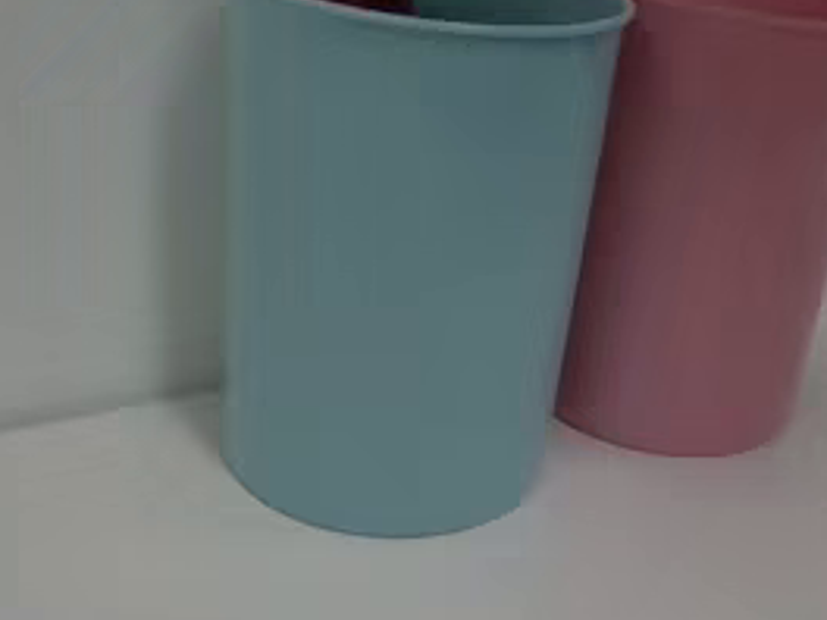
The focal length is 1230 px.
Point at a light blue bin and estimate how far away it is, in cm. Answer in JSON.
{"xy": [399, 248], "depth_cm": 43.5}
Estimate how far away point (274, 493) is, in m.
0.497
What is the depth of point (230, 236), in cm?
49.3
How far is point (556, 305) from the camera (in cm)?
48.5
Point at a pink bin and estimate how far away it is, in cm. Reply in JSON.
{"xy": [734, 142], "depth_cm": 50.2}
